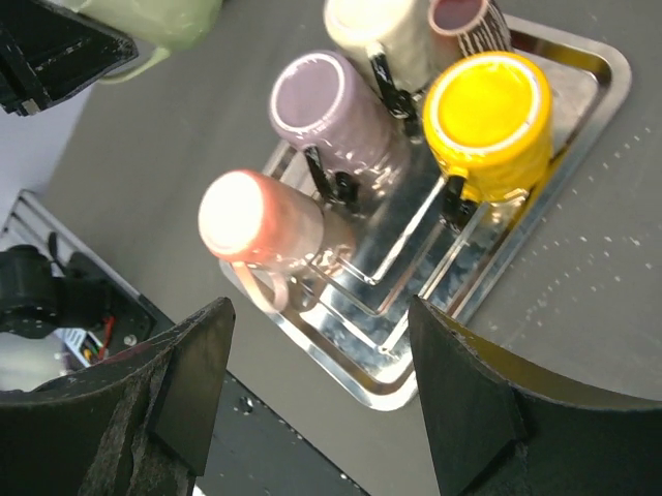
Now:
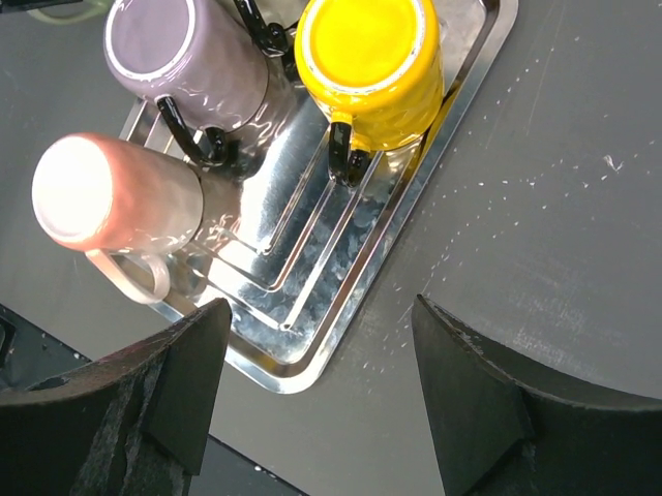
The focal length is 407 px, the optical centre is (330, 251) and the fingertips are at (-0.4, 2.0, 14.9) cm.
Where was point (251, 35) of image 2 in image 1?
[382, 99]
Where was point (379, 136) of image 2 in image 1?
[488, 189]
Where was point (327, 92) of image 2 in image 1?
[447, 150]
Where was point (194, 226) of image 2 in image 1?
[314, 252]
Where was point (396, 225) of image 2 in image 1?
[497, 269]
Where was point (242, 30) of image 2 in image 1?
[375, 95]
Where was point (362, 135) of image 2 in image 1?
[473, 187]
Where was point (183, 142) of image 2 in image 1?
[318, 181]
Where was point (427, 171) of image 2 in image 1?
[530, 223]
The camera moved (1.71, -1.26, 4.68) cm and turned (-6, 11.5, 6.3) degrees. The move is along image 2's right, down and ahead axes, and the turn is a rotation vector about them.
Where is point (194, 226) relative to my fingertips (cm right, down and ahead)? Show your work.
In image 1: (314, 252)
Lens distortion: small
Corrected for the turn = (314, 252) rotated by (6, -11.5, -6.3) degrees = (228, 215)
Parallax in x = 228 - 194 = 34 px
Pixels from centre = 228 - 330 = -102 px
Depth = (focal length * move right - pixels from centre * move ahead) / parallax = (407 * 1.71 - (-102) * 4.68) / 34 = (695.97 - (-477.36)) / 34 = 1173.33 / 34 = 34.5 cm
Right of the camera = (x - centre x) * depth / focal length = (194 - 330) * 34.5 / 407 = -11.5 cm
Down from the camera = (y - centre y) * depth / focal length = (226 - 251) * 34.5 / 407 = -2.1 cm
From the fingertips = (right, down, depth) - fingertips = (-11.5, -2.1, 34.5) - (-0.4, 2.0, 14.9) = (-11.1, -4.1, 19.6) cm
Would the fingertips close on that exact spot? no
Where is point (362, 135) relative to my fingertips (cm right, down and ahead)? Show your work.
In image 1: (473, 187)
Lens distortion: small
Corrected for the turn = (473, 187) rotated by (6, -11.5, -6.3) degrees = (379, 136)
Parallax in x = 379 - 362 = 17 px
Pixels from centre = 379 - 330 = 49 px
Depth = (focal length * move right - pixels from centre * move ahead) / parallax = (407 * 1.71 - 49 * 4.68) / 17 = (695.97 - 229.32) / 17 = 466.65 / 17 = 27.4 cm
Right of the camera = (x - centre x) * depth / focal length = (362 - 330) * 27.4 / 407 = 2.2 cm
Down from the camera = (y - centre y) * depth / focal length = (135 - 251) * 27.4 / 407 = -7.8 cm
From the fingertips = (right, down, depth) - fingertips = (2.2, -7.8, 27.4) - (-0.4, 2.0, 14.9) = (2.6, -9.8, 12.5) cm
Would the fingertips close on that exact spot? no
